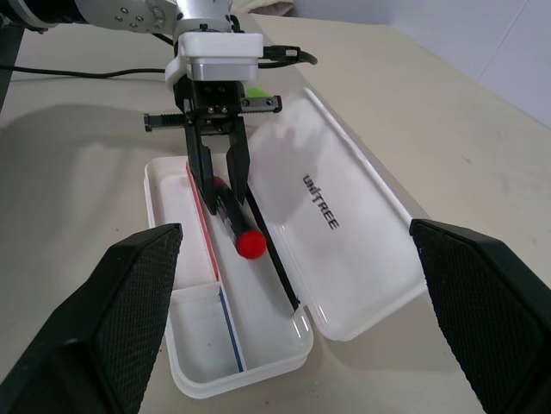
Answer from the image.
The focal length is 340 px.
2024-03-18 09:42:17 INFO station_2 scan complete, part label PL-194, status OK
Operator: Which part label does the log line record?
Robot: PL-194
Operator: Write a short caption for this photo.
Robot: Gripper holding a marker over an open case
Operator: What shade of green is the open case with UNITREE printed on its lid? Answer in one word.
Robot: White
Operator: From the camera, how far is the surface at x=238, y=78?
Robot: about 0.200m
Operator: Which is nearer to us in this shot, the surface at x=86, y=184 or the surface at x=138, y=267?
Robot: the surface at x=138, y=267
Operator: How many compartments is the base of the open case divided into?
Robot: Three compartments
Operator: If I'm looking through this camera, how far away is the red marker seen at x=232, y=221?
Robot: about 0.230m
